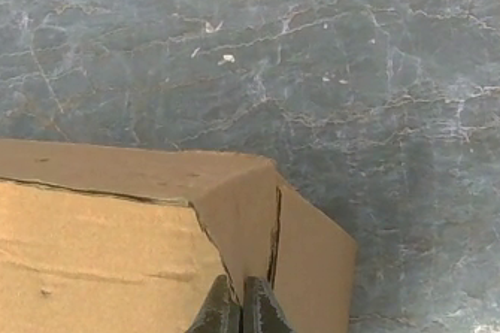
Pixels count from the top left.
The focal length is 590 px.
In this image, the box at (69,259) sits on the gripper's left.
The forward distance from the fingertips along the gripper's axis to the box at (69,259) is 0.02 meters.
